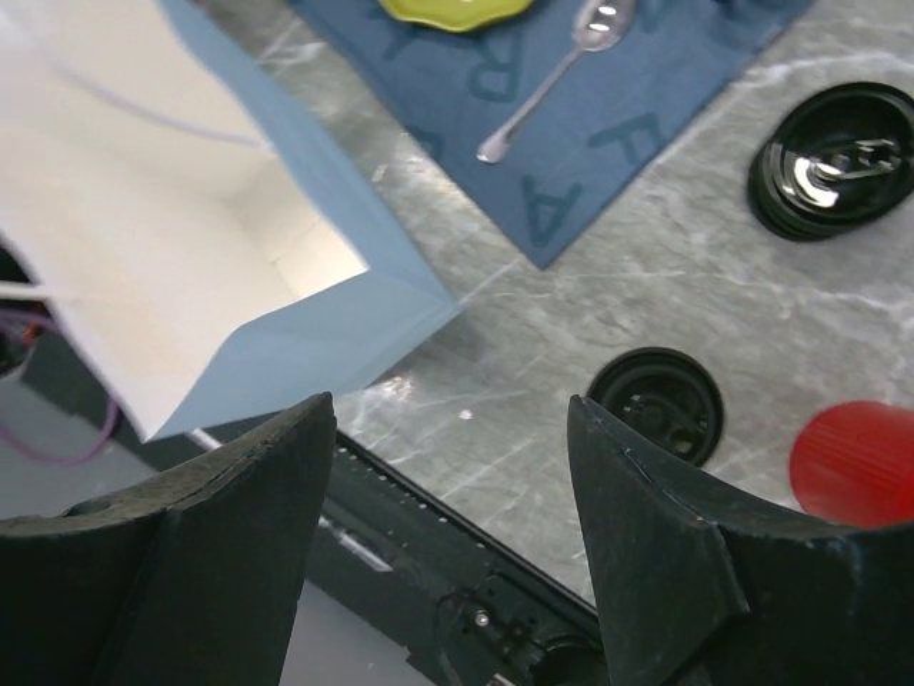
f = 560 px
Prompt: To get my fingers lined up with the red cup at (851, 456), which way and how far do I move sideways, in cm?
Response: Just about 25.2 cm to the right.

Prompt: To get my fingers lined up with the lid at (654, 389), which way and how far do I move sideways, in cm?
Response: Just about 12.1 cm to the right.

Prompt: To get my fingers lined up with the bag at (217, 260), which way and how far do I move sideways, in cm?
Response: Just about 16.5 cm to the left.

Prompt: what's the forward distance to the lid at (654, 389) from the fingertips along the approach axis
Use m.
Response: 0.119 m ahead.

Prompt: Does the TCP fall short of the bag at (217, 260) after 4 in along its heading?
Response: yes

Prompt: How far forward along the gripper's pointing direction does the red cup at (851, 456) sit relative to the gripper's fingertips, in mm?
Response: 92 mm along the approach axis.

